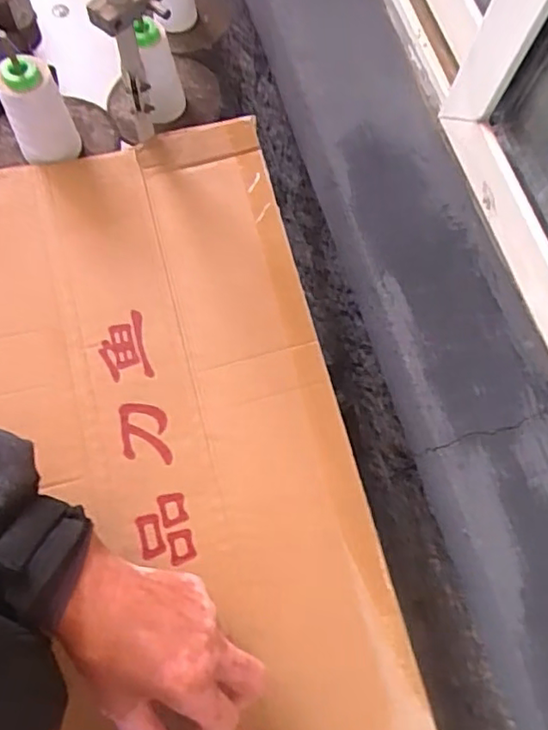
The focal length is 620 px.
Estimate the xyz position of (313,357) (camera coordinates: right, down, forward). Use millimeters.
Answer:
(35, -7, 550)

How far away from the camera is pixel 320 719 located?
49.3 centimetres

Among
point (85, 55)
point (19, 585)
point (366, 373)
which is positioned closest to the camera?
point (19, 585)

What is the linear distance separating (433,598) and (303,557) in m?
0.328

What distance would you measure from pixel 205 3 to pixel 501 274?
18.10 inches

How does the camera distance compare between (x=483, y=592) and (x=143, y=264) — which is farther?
(x=143, y=264)

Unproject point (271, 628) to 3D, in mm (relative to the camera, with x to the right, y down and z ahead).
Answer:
(-2, 210, 511)

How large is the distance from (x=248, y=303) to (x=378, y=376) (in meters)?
0.251

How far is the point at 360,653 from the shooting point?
1.646 feet

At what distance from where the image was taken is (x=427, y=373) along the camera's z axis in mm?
561

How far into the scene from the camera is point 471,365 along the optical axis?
56.8cm

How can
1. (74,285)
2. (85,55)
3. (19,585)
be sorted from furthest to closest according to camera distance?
(85,55), (74,285), (19,585)

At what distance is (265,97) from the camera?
2.994ft

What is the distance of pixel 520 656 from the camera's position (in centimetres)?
49.9

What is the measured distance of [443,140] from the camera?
25.14 inches

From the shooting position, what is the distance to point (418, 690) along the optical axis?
0.496 m

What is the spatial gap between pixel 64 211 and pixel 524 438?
0.467 m

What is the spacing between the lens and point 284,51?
27.01 inches

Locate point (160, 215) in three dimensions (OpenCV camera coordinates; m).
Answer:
(-0.107, -0.142, 0.588)

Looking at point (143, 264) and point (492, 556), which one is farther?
point (143, 264)

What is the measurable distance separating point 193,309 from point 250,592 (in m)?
0.248

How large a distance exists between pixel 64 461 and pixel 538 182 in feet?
1.542

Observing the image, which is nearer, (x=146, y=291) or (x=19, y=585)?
(x=19, y=585)
